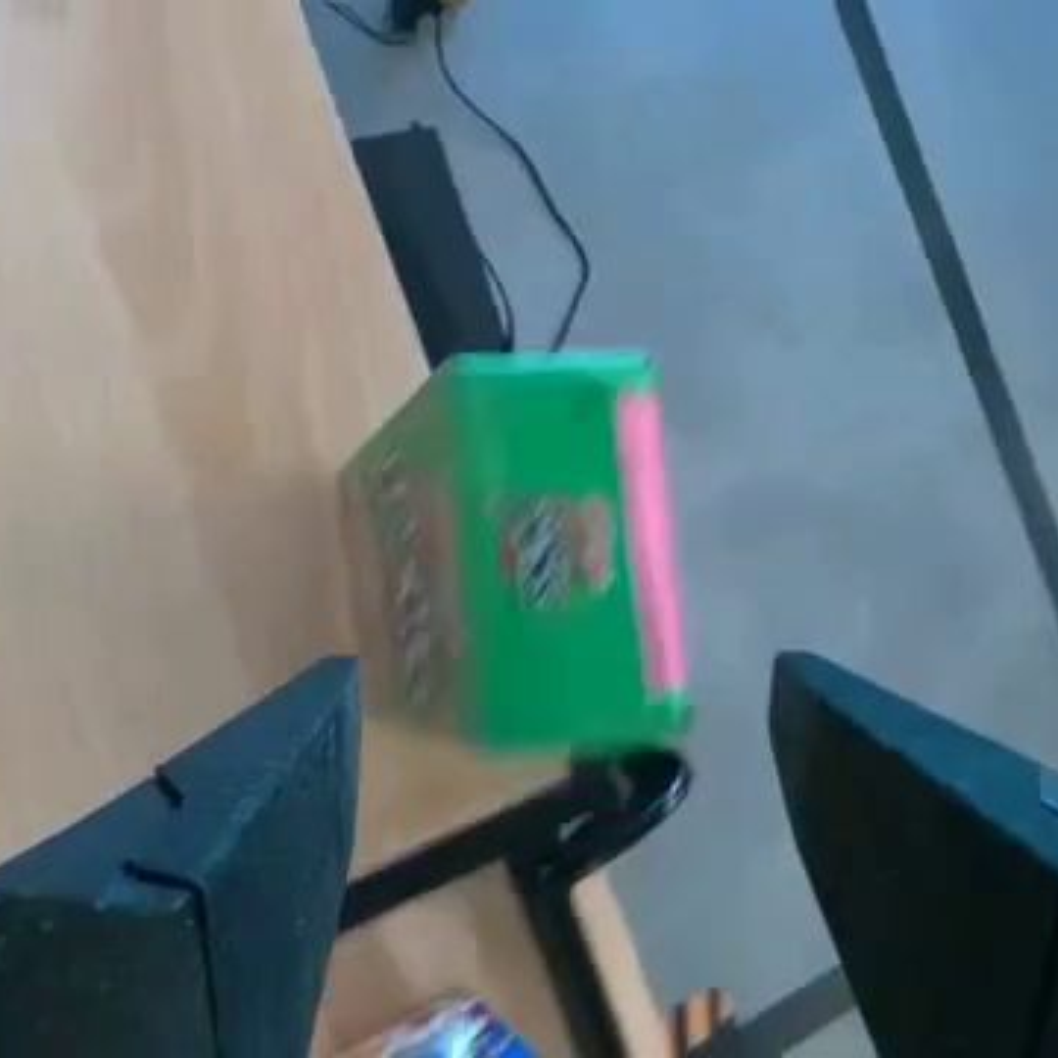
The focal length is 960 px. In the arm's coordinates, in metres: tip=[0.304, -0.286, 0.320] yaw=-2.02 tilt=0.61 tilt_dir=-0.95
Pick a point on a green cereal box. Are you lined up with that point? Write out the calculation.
Green cereal box: pixel (521, 553)
Spot straight below the gripper: (334, 688)
Gap right in the picture: about 0.013 m
Gap up in the picture: about 0.024 m
Picture right, in the arm's axes = (cos(yaw), sin(yaw)) = (cos(-2.02), sin(-2.02)) = (-0.434, -0.901)
Picture up, in the arm's axes = (-sin(yaw), cos(yaw)) = (0.901, -0.434)
Move = gap right * picture right + gap up * picture up = 0.013 * (-0.434, -0.901) + 0.024 * (0.901, -0.434) = (0.016, -0.022) m
Goal = tip + move = (0.304, -0.286) + (0.016, -0.022) = (0.320, -0.308) m
Distance to move = sqrt(0.016^2 + (-0.022)^2) = 0.027 m
Lined up (within 0.02 m)? 0.027 >= 0.02, so no
